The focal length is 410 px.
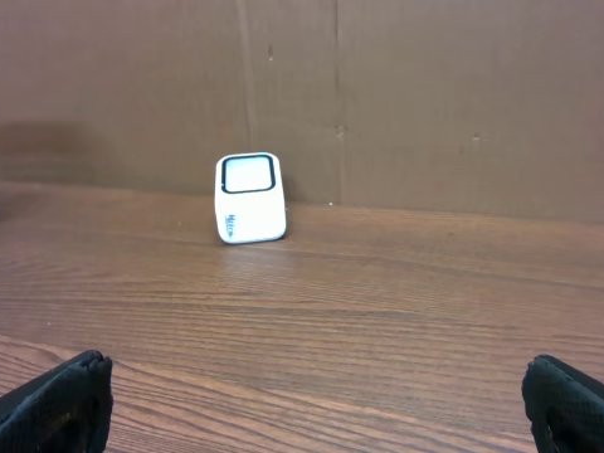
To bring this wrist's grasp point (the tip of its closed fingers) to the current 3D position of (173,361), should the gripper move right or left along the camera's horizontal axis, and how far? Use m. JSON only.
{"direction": "left", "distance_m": 0.117}

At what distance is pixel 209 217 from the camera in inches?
25.21

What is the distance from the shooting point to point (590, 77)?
473 mm

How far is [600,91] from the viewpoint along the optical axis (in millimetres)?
475

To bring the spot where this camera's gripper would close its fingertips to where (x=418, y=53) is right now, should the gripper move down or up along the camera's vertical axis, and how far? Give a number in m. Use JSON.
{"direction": "up", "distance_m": 0.263}

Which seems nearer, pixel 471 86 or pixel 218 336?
pixel 218 336

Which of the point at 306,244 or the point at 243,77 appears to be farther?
the point at 243,77

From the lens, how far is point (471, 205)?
0.587 metres

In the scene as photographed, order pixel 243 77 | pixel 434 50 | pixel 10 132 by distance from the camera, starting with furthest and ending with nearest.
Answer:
pixel 10 132 > pixel 243 77 > pixel 434 50

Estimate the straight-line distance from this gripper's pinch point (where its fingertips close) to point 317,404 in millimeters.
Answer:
236

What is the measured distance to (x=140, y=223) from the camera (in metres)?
0.630

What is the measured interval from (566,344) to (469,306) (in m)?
0.089

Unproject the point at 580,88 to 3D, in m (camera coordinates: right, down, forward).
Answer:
(0.347, -0.172, 0.481)

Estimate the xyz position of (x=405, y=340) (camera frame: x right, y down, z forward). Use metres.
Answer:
(0.094, 0.103, 0.363)

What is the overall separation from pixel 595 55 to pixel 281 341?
1.614ft

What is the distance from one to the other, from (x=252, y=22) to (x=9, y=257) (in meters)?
0.455

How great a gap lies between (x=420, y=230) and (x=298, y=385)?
1.003 feet

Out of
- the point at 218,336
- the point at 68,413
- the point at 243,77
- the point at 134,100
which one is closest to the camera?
the point at 68,413

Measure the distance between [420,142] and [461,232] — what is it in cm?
13.9

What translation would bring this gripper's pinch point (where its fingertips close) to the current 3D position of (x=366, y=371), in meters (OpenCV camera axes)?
(0.048, 0.086, 0.239)

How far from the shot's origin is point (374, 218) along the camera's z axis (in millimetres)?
600

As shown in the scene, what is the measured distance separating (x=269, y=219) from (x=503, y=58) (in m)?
0.362

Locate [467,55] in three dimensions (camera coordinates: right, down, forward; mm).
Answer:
(213, -219, 508)

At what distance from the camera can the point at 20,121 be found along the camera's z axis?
80.3cm

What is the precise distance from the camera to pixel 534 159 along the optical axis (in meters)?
0.532

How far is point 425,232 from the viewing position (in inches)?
21.57

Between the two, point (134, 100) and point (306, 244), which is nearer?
point (306, 244)
